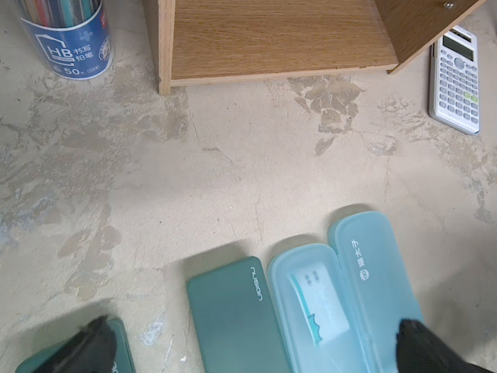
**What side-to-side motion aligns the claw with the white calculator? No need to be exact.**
271mm right

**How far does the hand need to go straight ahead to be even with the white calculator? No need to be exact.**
341mm

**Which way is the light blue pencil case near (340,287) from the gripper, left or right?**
right

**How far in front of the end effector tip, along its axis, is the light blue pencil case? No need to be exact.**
148mm

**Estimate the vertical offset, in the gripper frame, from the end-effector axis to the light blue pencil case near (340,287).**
143mm down

